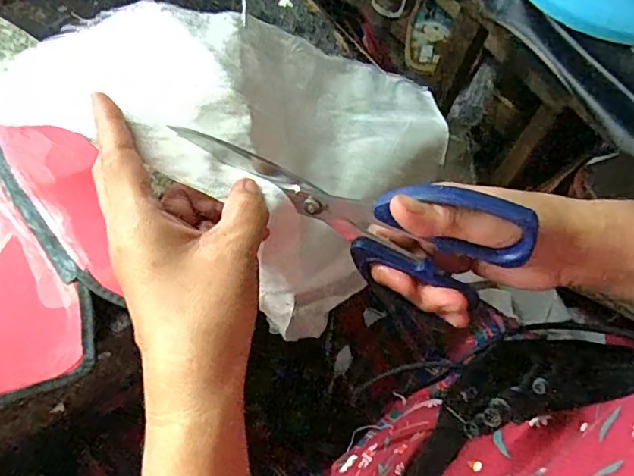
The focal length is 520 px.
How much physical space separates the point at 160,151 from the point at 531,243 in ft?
0.619

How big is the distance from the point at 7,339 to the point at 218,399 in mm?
166

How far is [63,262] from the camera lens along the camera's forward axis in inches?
12.73

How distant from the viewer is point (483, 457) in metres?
0.302

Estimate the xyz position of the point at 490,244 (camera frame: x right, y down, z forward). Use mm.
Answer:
(86, 3, 258)

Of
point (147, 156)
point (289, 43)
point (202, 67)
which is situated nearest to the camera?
point (147, 156)

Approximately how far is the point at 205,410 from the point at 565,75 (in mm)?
574

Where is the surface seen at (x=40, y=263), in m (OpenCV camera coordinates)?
(-0.171, 0.016, 0.322)

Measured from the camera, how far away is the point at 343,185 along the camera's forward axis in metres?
0.365

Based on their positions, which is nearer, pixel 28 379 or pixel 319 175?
pixel 28 379

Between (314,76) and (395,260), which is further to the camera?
(314,76)

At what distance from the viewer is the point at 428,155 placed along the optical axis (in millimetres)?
405

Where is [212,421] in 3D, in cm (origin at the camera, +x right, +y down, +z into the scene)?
(-4.2, 7.4, 21.1)

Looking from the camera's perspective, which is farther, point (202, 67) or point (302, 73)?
point (302, 73)

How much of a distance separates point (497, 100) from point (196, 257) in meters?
0.950

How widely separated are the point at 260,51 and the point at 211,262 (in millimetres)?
167

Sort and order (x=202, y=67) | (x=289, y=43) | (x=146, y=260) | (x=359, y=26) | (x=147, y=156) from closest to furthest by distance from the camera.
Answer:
1. (x=146, y=260)
2. (x=147, y=156)
3. (x=202, y=67)
4. (x=289, y=43)
5. (x=359, y=26)

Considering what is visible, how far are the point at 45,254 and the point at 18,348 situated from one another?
0.190ft

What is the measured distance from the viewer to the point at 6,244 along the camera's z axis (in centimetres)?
32.6

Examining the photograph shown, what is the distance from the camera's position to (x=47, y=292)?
1.036ft

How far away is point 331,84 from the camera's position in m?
0.377

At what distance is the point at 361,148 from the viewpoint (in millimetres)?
379

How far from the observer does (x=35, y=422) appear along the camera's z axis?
0.364m
